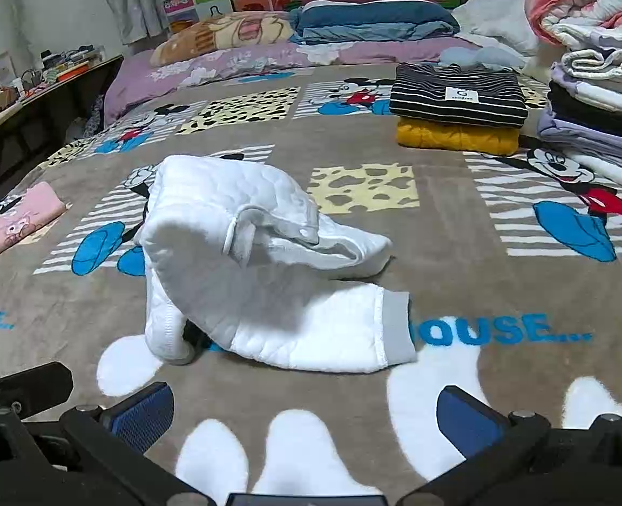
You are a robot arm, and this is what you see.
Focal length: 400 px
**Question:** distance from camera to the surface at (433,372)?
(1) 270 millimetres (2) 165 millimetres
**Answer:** 1

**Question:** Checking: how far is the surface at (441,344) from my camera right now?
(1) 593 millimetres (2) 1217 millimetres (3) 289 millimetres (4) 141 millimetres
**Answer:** 3

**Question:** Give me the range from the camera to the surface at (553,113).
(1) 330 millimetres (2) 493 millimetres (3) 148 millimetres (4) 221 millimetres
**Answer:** 2

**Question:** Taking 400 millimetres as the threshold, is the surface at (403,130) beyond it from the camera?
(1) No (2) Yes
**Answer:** 2

